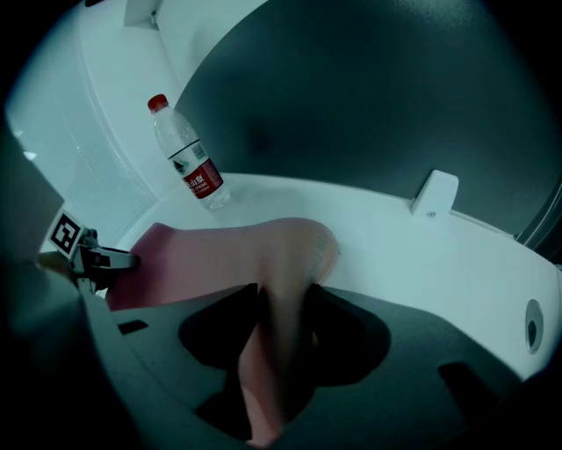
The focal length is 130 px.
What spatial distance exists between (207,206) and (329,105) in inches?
9.94

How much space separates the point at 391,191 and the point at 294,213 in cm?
12.9

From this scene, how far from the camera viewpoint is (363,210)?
0.475 feet

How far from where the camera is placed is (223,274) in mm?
126

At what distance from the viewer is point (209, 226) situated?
8.44 inches

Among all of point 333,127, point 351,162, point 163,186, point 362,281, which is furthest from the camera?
point 163,186

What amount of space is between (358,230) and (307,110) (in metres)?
0.146

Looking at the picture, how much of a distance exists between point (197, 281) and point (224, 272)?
0.039 m

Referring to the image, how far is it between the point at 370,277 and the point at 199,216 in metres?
0.295

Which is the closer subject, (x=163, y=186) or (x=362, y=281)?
(x=362, y=281)

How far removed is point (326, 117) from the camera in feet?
0.388

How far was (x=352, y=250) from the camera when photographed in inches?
4.67

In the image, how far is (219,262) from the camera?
0.134 m

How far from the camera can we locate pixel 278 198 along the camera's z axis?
206 millimetres

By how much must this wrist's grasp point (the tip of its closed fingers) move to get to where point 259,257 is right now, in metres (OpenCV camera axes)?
(-0.017, -0.016, 0.021)

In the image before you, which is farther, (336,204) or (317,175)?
(317,175)

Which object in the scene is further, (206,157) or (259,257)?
(206,157)

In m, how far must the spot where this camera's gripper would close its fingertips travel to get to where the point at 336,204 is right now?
0.121

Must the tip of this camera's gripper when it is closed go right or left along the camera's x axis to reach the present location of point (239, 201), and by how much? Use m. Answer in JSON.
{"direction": "left", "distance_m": 0.074}

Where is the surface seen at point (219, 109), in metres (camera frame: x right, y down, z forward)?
(-0.116, -0.203, 0.183)

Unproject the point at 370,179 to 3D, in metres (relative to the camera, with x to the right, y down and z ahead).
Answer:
(0.110, -0.052, 0.146)

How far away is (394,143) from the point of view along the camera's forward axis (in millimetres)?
95

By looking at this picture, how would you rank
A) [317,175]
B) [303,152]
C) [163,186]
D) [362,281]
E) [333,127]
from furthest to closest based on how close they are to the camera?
1. [163,186]
2. [317,175]
3. [303,152]
4. [333,127]
5. [362,281]

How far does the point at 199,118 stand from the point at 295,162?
25.7 cm

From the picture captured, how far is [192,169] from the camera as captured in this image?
184 millimetres

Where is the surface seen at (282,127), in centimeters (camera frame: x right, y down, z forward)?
(-0.1, -12.8, 15.8)

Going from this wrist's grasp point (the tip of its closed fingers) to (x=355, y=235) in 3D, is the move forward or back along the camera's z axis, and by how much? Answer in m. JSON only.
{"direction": "forward", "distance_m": 0.022}
